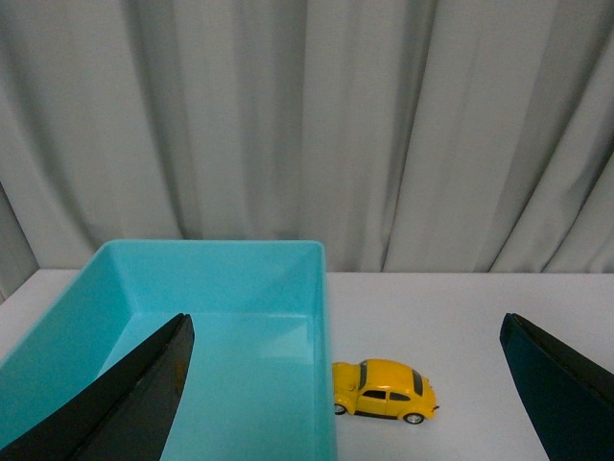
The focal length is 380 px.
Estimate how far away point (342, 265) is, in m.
0.55
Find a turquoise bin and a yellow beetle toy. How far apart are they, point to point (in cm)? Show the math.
Turquoise bin: pixel (321, 289), depth: about 36.7 cm
Yellow beetle toy: pixel (384, 389), depth: about 33.9 cm
Gap in the image plane: about 10.1 cm
Depth gap = 36.7 - 33.9 = 2.8 cm
Distance = sqrt(gap in the image plane^2 + depth gap^2) = sqrt(10.1^2 + 2.8^2) = 10.5 cm
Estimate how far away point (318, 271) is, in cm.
40.4
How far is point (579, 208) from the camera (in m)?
0.50
